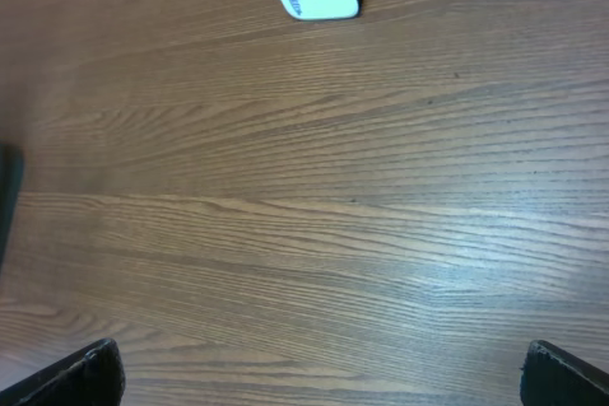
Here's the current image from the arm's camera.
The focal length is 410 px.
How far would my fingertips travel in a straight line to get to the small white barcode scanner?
44.5 cm
